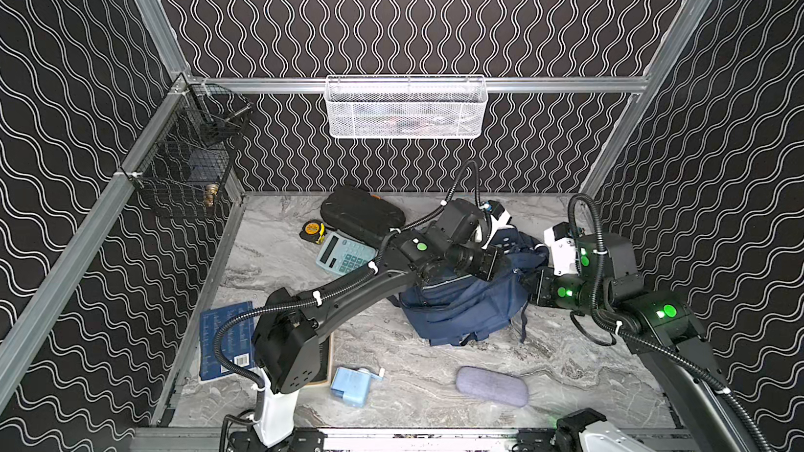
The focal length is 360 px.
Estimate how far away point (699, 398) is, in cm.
41.3
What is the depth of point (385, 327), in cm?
93.8
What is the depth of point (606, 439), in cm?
60.8
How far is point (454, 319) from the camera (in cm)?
71.0
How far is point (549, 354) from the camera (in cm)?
89.0
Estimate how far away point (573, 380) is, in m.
0.854
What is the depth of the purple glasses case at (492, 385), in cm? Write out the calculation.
Edges: (455, 375), (528, 395)
Actual size ≈ 16.6 cm
Size in the image = √((528 − 455)² + (395 − 375)²) = 76 px
Depth = focal length × actual size / size in the image = 360 × 16.6 / 76 = 78.6 cm
